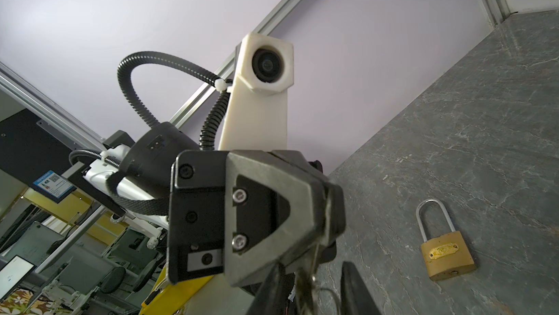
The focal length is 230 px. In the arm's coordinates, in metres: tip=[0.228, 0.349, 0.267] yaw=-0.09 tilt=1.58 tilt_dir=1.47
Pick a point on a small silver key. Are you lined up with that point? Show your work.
Small silver key: at (305, 289)
Where the gripper would land if it went straight down: (309, 275)
Gap right in the image ≈ -0.005 m
Gap up in the image ≈ -0.001 m
Image right, in the arm's axes = (cos(yaw), sin(yaw)) = (cos(-0.09), sin(-0.09)) = (0.996, -0.090)
Image up, in the arm's axes = (-sin(yaw), cos(yaw)) = (0.090, 0.996)
Move = gap right * image right + gap up * image up = -0.005 * (0.996, -0.090) + (-0.001) * (0.090, 0.996) = (-0.005, -0.001) m
Goal = tip + move = (0.228, 0.349) + (-0.005, -0.001) = (0.223, 0.348) m
Distance to move = sqrt((-0.005)^2 + (-0.001)^2) = 0.005 m
Lined up (within 0.02 m)? 0.005 < 0.02, so yes
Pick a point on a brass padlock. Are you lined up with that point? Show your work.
Brass padlock: at (447, 254)
Where the gripper would land if it went straight down: (309, 275)
Gap right in the image ≈ 0.026 m
Gap up in the image ≈ 0.142 m
Image right, in the arm's axes = (cos(yaw), sin(yaw)) = (cos(-0.09), sin(-0.09)) = (0.996, -0.090)
Image up, in the arm's axes = (-sin(yaw), cos(yaw)) = (0.090, 0.996)
Move = gap right * image right + gap up * image up = 0.026 * (0.996, -0.090) + 0.142 * (0.090, 0.996) = (0.039, 0.139) m
Goal = tip + move = (0.228, 0.349) + (0.039, 0.139) = (0.267, 0.488) m
Distance to move = sqrt(0.039^2 + 0.139^2) = 0.144 m
Lined up (within 0.02 m)? 0.144 >= 0.02, so no
